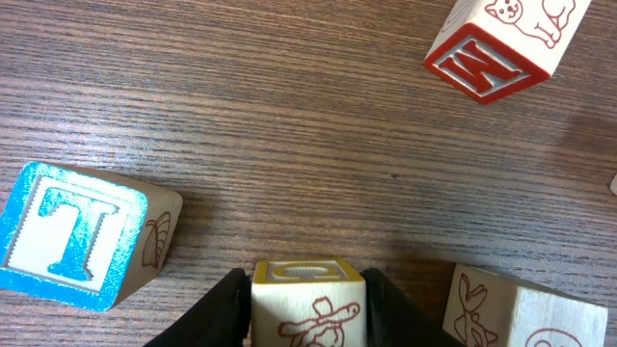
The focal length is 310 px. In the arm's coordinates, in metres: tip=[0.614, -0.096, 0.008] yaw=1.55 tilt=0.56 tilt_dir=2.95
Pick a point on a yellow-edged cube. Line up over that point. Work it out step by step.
Yellow-edged cube: at (308, 313)
Going straight down, the gripper lands at: (306, 285)
Error right in the picture: about -0.001 m
Error up in the picture: about -0.002 m
Picture right, in the arm's axes = (cos(yaw), sin(yaw)) = (cos(1.55), sin(1.55)) = (0.021, 1.000)
Picture up, in the arm's axes = (-sin(yaw), cos(yaw)) = (-1.000, 0.021)
Move = error right * picture right + error up * picture up = -0.001 * (0.021, 1.000) + (-0.002) * (-1.000, 0.021) = (0.002, -0.001) m
Goal = tip + move = (0.614, -0.096) + (0.002, -0.001) = (0.616, -0.097) m
Distance to move = sqrt(0.002^2 + (-0.001)^2) = 0.002 m
Lined up to begin with (within 0.02 m)? 0.002 < 0.02, so yes
